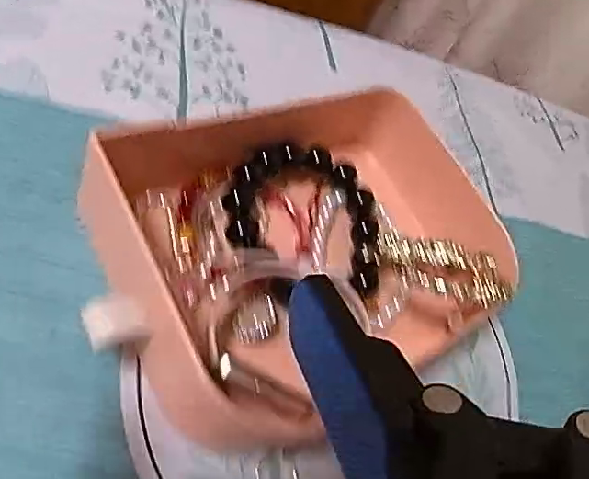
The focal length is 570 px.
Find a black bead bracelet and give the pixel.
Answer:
(362,199)

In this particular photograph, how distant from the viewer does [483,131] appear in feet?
1.308

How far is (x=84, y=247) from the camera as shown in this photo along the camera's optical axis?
0.227 meters

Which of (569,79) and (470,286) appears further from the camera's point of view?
(569,79)

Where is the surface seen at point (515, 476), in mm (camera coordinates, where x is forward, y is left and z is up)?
(78, -36, -37)

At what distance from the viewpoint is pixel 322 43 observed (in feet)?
1.229

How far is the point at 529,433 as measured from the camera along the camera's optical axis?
85 mm

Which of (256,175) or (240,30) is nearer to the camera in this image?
(256,175)

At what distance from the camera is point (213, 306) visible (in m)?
0.235

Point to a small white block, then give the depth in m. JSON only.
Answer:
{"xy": [112, 325], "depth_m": 0.184}

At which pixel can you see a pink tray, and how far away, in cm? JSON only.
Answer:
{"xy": [305, 111], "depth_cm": 26.6}

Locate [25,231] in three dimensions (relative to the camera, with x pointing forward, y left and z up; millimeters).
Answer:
(218, 111, 1)

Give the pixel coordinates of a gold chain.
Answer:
(452,258)

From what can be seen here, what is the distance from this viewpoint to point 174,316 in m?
0.175

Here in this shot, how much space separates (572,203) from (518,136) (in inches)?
2.68

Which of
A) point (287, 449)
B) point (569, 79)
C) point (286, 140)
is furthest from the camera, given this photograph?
point (569, 79)

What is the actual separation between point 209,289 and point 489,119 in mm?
277

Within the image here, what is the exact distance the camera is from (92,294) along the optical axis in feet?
0.713

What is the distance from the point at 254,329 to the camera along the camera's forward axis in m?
0.237

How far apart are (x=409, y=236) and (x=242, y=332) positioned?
0.117 metres

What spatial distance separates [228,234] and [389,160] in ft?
0.404
